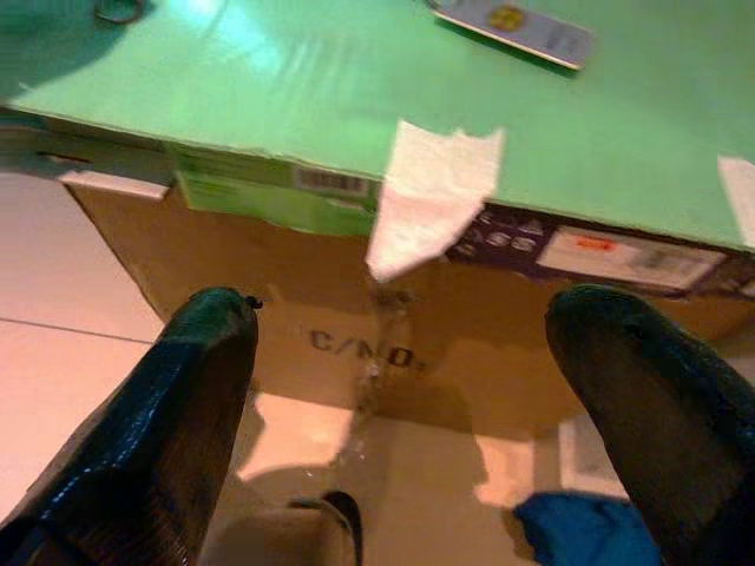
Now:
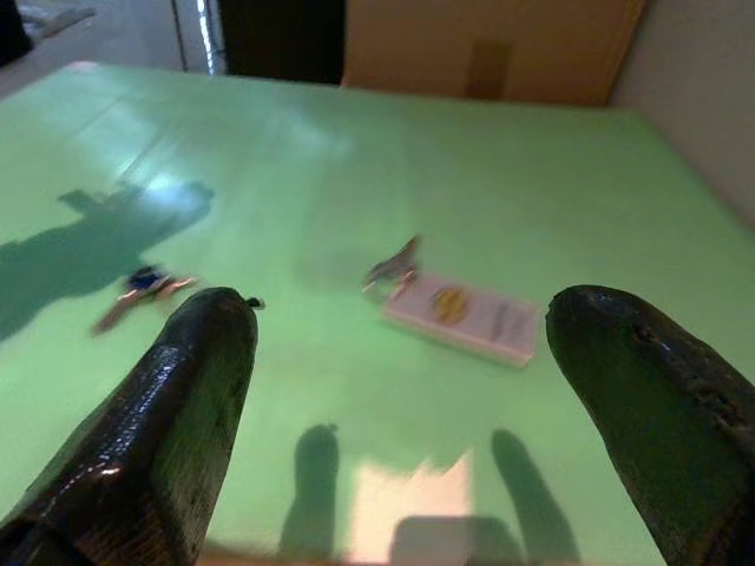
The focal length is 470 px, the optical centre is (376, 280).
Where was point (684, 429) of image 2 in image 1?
on the gripper
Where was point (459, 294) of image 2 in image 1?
[518, 13]
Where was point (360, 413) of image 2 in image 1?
[402, 87]
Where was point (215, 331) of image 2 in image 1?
on the gripper
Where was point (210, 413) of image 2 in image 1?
on the gripper
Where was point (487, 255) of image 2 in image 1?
out of view
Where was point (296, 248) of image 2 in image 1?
out of view
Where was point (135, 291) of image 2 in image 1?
out of view
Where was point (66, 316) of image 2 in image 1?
out of view
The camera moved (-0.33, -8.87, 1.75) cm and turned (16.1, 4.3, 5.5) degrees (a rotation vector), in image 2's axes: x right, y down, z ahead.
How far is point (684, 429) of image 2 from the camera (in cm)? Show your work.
In image 1: it moves with the camera, so can't triangulate
Estimated depth ≈ 6.5 cm
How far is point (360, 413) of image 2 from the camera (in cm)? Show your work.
In image 1: (402, 87)
Lens distortion: small
With the camera's turn undone = (402, 87) rotated by (-16.1, -4.3, -5.5) degrees = (355, 229)
Parallax in y = 229 - 413 = -184 px
Pixels from centre = 229 - 280 = -51 px
Depth = (focal length * move down - pixels from centre * move ahead) / parallax = (470 * (-8.87) - (-51) * 1.75) / (-184) = (-4168.9 - (-89.25)) / (-184) = -4079.65 / (-184) = 22.2 cm
